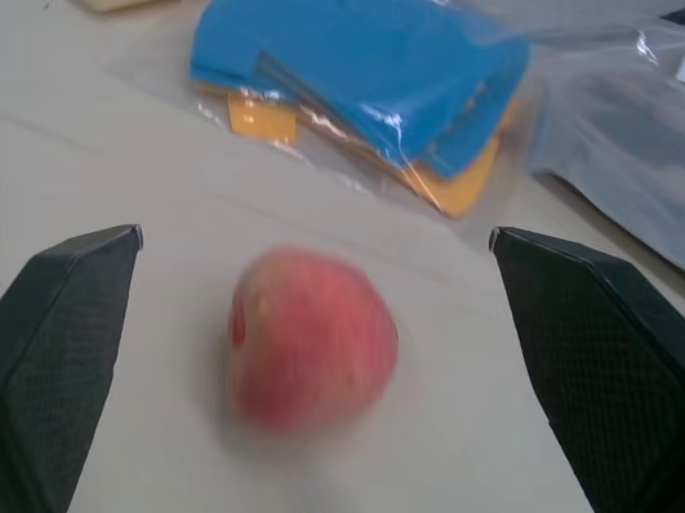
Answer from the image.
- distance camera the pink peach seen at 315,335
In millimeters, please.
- 138 millimeters
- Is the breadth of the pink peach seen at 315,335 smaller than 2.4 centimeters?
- nope
